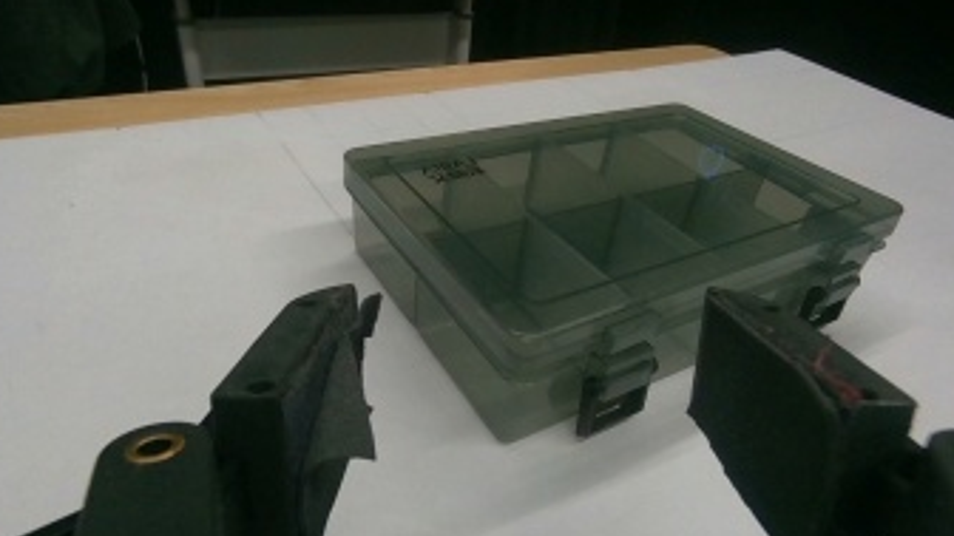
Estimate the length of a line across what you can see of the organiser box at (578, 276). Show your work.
True size: about 20.9 cm
Endpoints: (392, 302), (890, 233)
Size in the image = sqrt((890 - 392)^2 + (302 - 233)^2) = 503 px
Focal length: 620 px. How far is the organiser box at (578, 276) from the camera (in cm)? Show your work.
Distance = focal length * true size / size in the image = 620 * 20.9 / 503 = 25.8 cm
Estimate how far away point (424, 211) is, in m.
0.227
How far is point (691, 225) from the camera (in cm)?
29.1
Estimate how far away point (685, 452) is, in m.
0.208
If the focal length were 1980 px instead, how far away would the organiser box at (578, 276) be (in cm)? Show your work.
Distance = focal length * true size / size in the image = 1980 * 20.9 / 503 = 82.3 cm
